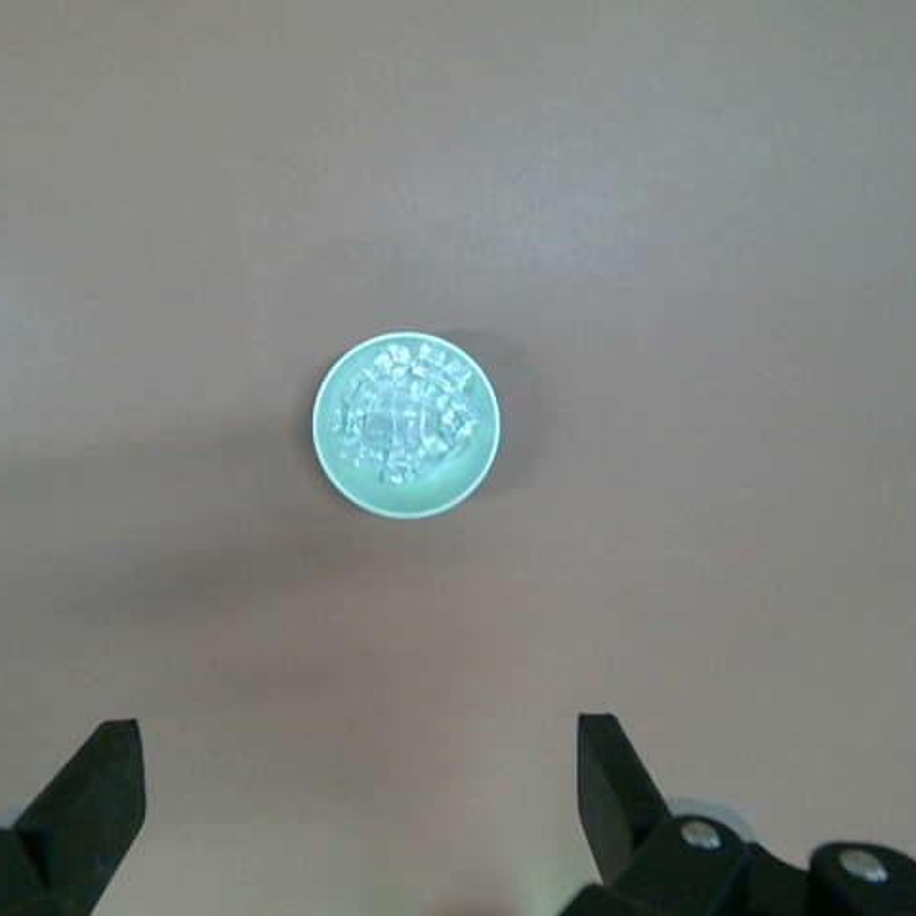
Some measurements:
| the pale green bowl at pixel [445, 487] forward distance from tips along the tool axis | 40 cm. |
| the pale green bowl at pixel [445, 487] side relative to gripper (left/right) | Right. |
